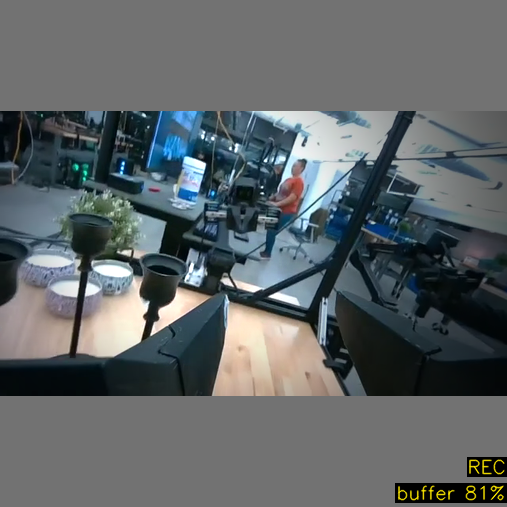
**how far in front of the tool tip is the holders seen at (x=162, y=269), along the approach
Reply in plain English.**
Looking down the gripper's axis, the fingertips are behind the holders seen at (x=162, y=269) by 66 millimetres.

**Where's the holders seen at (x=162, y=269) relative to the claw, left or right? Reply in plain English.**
For alignment with the holders seen at (x=162, y=269), the direction of travel is left.

